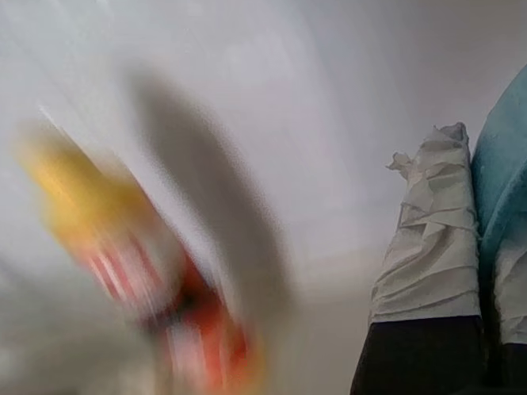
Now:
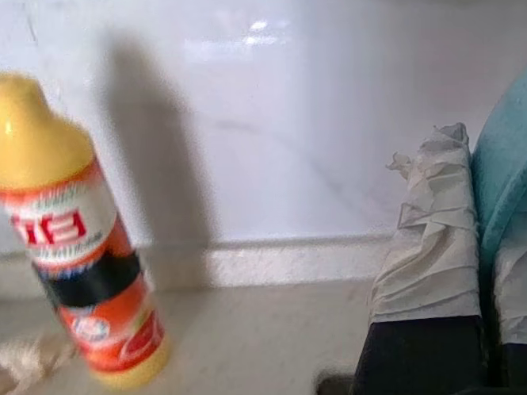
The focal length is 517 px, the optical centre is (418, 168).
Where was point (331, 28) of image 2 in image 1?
out of view
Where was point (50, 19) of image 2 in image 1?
[64, 71]
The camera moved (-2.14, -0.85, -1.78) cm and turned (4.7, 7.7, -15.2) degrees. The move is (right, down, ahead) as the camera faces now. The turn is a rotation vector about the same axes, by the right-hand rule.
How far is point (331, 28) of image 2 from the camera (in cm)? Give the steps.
Match in image 1: out of view, so can't triangulate
Depth by eye ≈ 39.0 cm
